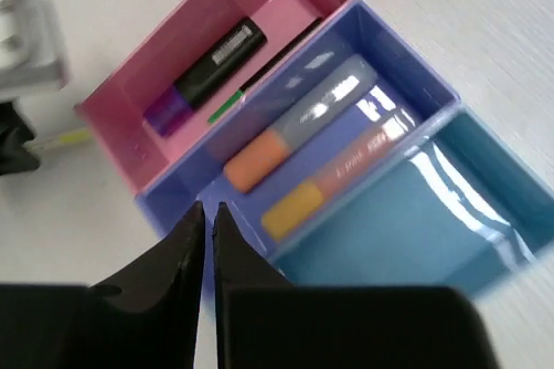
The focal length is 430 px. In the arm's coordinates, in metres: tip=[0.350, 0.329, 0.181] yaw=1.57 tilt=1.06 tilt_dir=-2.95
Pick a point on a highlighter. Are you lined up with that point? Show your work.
Highlighter: at (353, 77)
Going straight down, the gripper lands at: (287, 220)
Gap right in the picture ≈ 0.044 m
Gap up in the picture ≈ 0.091 m
Picture right, in the arm's axes = (cos(yaw), sin(yaw)) = (cos(1.57), sin(1.57)) = (0.001, 1.000)
Picture up, in the arm's axes = (-sin(yaw), cos(yaw)) = (-1.000, 0.001)
Move = gap right * picture right + gap up * picture up = 0.044 * (0.001, 1.000) + 0.091 * (-1.000, 0.001) = (-0.091, 0.044) m
Goal = tip + move = (0.350, 0.329) + (-0.091, 0.044) = (0.259, 0.373) m
Distance to move = sqrt((-0.091)^2 + 0.044^2) = 0.101 m
Lined up (within 0.02 m)? 0.101 >= 0.02, so no
